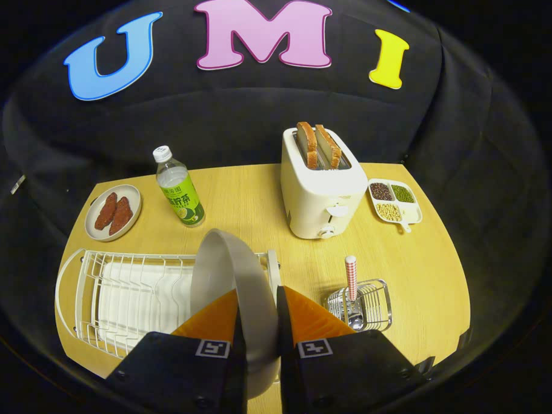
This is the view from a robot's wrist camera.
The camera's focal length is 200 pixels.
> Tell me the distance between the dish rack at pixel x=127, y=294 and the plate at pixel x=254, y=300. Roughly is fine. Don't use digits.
thirty-six centimetres
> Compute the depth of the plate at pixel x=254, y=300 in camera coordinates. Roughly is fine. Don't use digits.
ten centimetres
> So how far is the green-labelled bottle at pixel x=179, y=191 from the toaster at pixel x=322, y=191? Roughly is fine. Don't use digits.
twenty-three centimetres
